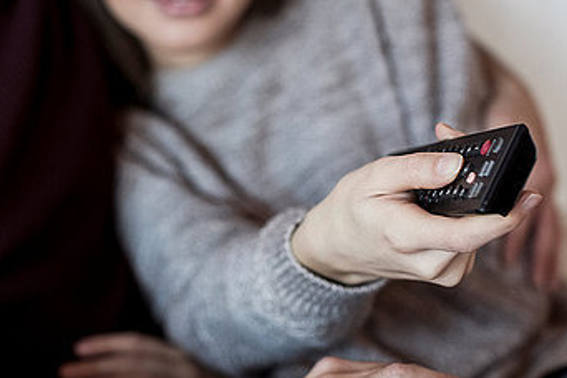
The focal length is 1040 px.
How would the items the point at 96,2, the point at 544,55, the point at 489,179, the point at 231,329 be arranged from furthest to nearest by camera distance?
the point at 544,55 → the point at 96,2 → the point at 231,329 → the point at 489,179

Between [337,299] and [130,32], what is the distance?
468mm

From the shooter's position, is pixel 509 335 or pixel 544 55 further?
pixel 544 55

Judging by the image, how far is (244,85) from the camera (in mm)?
1097

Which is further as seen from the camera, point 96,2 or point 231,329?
point 96,2

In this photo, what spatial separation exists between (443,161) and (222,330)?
0.35 m

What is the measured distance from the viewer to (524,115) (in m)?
1.06

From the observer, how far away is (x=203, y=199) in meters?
1.01

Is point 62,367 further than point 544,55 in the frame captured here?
No

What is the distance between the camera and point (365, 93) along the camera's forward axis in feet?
3.37

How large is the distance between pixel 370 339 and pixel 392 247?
283mm

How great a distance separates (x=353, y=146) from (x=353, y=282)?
9.3 inches

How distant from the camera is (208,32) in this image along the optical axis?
3.47 feet

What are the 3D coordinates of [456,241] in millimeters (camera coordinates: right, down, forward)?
(100, 30, 609)

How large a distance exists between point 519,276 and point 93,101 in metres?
0.46

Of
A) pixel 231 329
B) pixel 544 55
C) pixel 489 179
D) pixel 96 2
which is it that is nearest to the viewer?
pixel 489 179

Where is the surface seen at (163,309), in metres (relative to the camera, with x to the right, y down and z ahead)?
(-0.12, 0.12, 1.01)

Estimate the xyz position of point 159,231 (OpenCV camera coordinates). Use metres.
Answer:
(-0.12, 0.04, 1.00)

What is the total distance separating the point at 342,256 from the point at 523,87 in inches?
18.6

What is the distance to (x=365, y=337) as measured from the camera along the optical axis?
92 centimetres

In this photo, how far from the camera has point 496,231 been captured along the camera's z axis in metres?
0.60

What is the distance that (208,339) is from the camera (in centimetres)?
94

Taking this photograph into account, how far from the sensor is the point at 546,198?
1.05 meters
